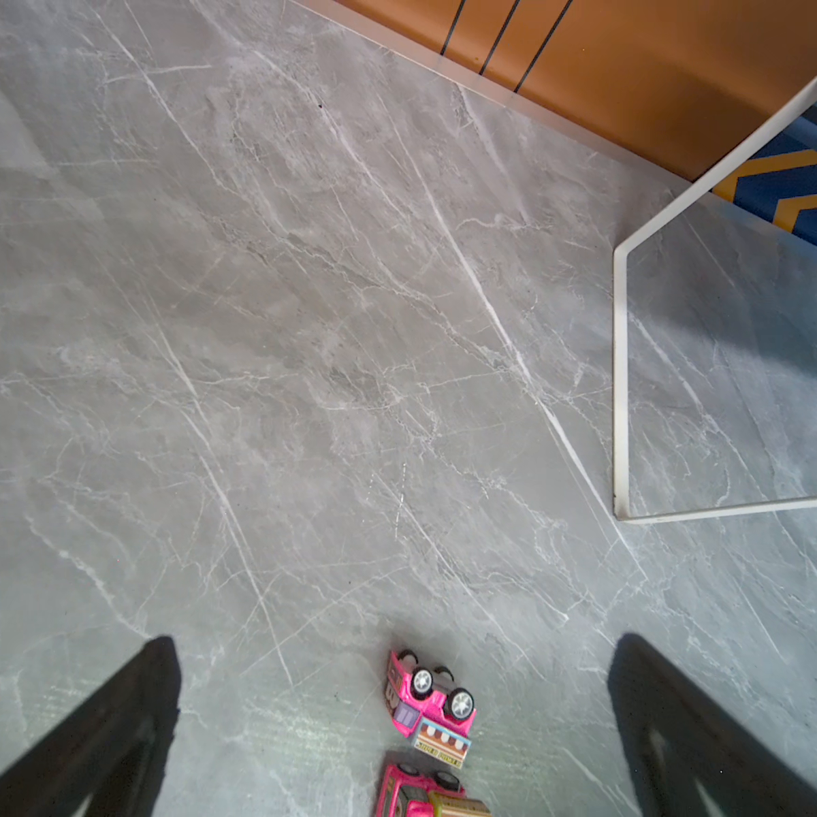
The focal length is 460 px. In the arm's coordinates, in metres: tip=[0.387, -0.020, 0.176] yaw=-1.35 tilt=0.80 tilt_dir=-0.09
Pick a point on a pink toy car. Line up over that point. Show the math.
Pink toy car: pixel (431, 710)
Spot straight below the gripper: (301, 592)
Offset right in the image ~ 0.062 m
Offset up in the image ~ -0.051 m
Image right, in the arm's axes = (cos(yaw), sin(yaw)) = (cos(-1.35), sin(-1.35)) = (0.219, -0.976)
Image up, in the arm's axes = (-sin(yaw), cos(yaw)) = (0.976, 0.219)
Move = offset right * image right + offset up * image up = 0.062 * (0.219, -0.976) + (-0.051) * (0.976, 0.219) = (-0.036, -0.072) m
New position = tip + move = (0.387, -0.020) + (-0.036, -0.072) = (0.351, -0.092) m
Distance to move = sqrt((-0.036)**2 + (-0.072)**2) = 0.080 m
Lined up to begin with (within 0.02 m)? 0.080 >= 0.02, so no
